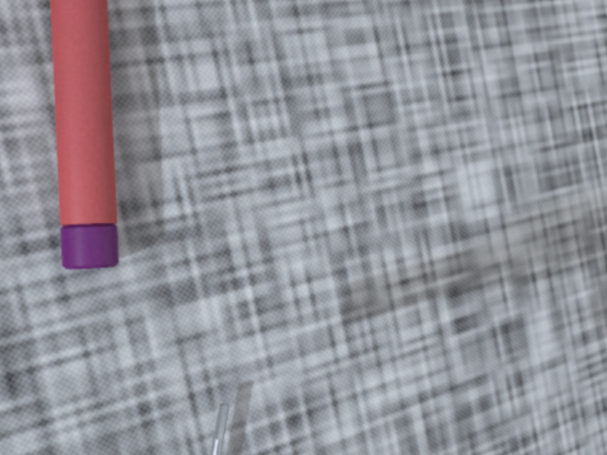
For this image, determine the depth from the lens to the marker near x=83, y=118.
roughly 17.4 centimetres
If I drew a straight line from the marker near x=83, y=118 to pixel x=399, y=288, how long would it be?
roughly 11.8 centimetres
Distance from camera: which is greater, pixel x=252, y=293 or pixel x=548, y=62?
pixel x=548, y=62
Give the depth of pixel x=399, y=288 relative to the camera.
roughly 23.0 centimetres
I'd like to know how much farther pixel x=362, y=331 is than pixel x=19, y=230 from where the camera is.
roughly 4.3 centimetres
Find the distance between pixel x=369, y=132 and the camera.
roughly 22.7 centimetres
